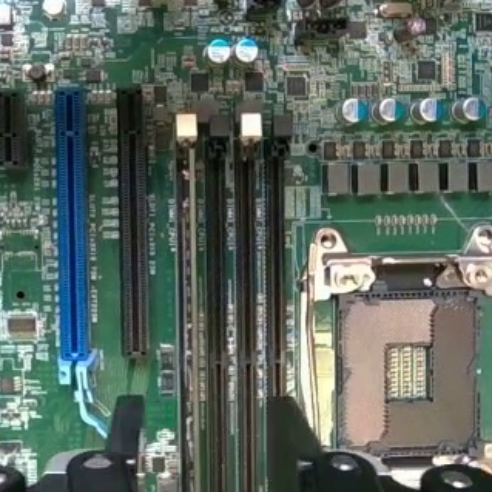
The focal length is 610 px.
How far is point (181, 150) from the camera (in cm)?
19.8
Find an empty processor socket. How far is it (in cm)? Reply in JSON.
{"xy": [409, 350], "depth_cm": 21.3}
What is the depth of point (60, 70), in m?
0.210
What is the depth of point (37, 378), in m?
0.212
